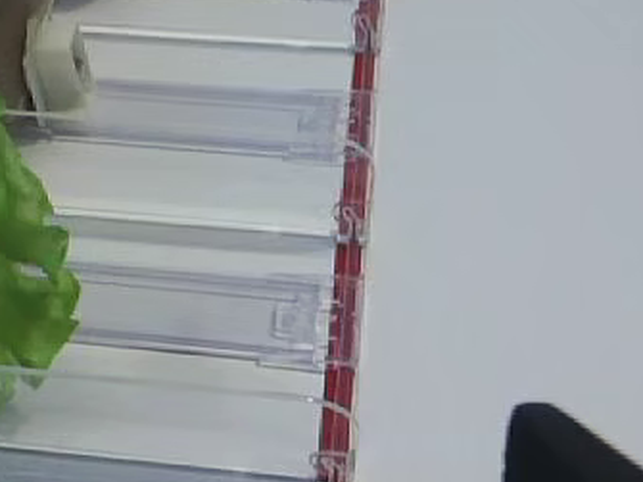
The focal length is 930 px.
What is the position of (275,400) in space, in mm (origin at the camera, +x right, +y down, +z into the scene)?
(-16, 57, 331)

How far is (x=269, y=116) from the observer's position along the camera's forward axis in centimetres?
42.0

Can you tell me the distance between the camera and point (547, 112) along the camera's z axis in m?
0.43

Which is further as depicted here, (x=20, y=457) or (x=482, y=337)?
(x=482, y=337)

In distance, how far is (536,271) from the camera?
0.37 metres

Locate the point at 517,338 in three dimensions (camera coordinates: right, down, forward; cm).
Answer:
(7.2, 3.6, 35.3)

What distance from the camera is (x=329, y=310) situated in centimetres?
35.7

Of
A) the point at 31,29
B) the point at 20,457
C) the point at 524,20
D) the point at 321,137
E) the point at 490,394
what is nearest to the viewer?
the point at 20,457

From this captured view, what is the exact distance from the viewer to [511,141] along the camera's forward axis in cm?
41.6

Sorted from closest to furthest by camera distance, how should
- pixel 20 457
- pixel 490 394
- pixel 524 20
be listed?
1. pixel 20 457
2. pixel 490 394
3. pixel 524 20

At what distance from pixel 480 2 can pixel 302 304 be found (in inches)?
7.98

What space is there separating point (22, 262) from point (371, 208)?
157 millimetres

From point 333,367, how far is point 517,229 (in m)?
0.10

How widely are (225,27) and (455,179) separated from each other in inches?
5.55

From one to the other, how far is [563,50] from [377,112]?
0.324 feet

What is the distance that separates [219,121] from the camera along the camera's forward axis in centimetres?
41.7

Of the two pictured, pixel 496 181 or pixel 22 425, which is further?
pixel 496 181

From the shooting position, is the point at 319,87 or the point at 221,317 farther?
the point at 319,87

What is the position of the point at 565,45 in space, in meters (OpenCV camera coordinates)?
(0.115, -0.093, 0.455)

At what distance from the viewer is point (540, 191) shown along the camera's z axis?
1.307 feet

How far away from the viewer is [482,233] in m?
0.38

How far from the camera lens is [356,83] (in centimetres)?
43.5

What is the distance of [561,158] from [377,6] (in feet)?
0.41
